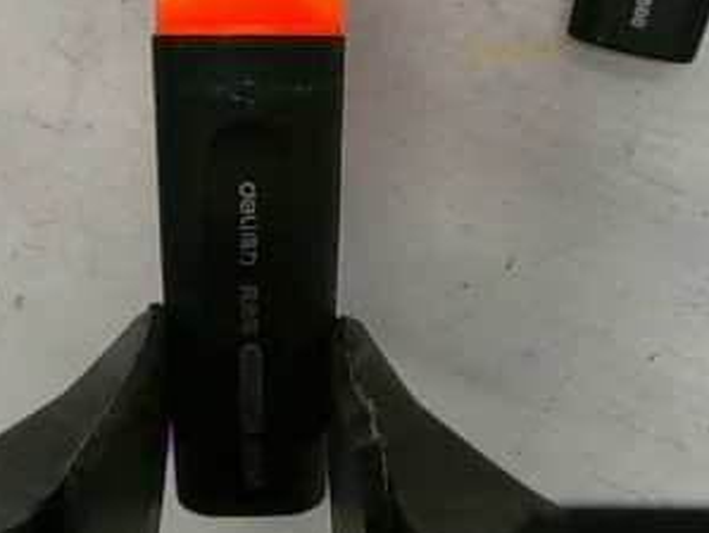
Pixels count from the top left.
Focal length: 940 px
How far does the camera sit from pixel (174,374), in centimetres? Somewhere near 13.8 centimetres.
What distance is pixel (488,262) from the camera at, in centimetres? Roughly 20.1 centimetres.
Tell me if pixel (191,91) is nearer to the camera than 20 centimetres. Yes
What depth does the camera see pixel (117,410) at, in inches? Somewhere near 4.0 inches.
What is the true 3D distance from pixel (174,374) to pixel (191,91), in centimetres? The distance is about 4.2 centimetres.
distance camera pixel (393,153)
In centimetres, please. Around 20.0 centimetres.
